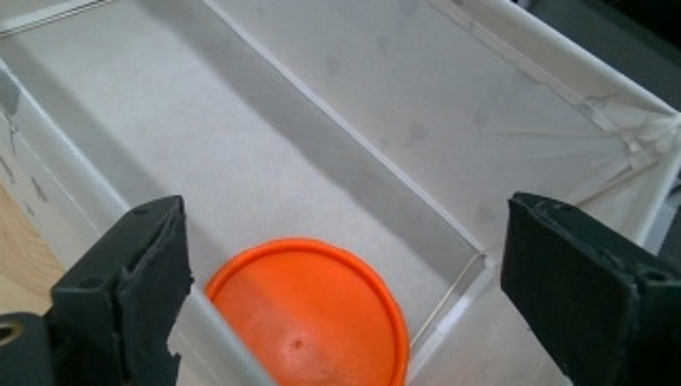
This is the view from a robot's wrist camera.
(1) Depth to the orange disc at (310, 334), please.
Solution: It's roughly 13.0 inches from the lens.
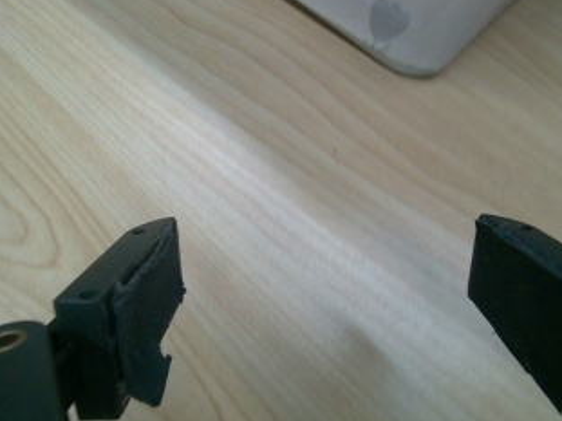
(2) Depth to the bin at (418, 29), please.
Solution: It's roughly 6.5 inches from the lens.
